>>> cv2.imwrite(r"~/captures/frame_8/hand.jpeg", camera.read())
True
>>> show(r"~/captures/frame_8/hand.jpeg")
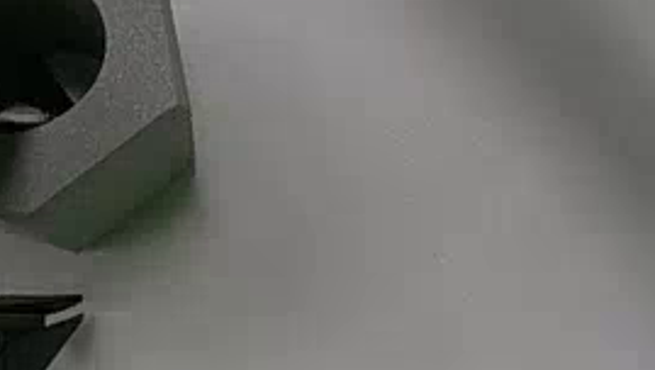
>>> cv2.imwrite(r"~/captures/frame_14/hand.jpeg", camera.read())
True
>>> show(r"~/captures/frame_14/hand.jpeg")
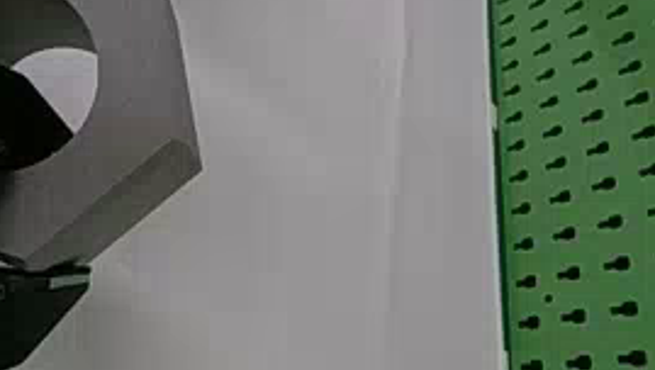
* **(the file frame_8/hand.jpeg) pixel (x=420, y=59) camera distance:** 22.5 centimetres
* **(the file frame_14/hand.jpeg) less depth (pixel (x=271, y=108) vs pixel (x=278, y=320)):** Pixel (x=278, y=320)
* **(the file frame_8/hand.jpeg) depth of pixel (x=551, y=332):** 20.1 centimetres
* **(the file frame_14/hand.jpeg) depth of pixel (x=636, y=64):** 68.5 centimetres
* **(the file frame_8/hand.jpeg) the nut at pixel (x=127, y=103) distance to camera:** 12.6 centimetres
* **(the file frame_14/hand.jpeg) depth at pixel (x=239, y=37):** 46.2 centimetres
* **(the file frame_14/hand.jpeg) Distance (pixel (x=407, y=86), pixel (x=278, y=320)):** 35.7 centimetres
